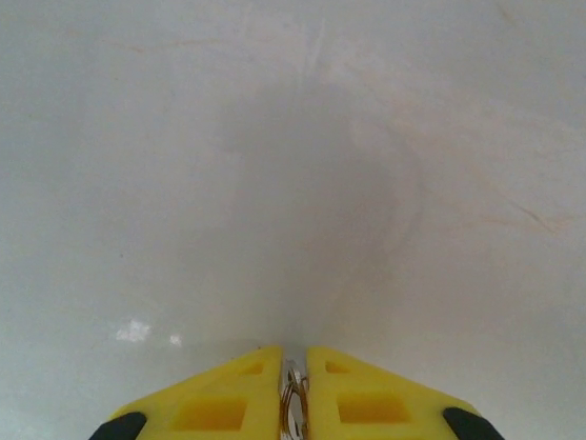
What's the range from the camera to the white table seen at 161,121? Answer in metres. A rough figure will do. 0.09 m
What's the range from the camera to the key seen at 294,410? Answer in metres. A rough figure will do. 0.10 m
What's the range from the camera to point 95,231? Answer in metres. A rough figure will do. 0.09 m
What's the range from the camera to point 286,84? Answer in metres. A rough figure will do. 0.09 m
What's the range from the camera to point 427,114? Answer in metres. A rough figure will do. 0.09 m
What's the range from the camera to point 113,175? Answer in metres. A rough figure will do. 0.09 m
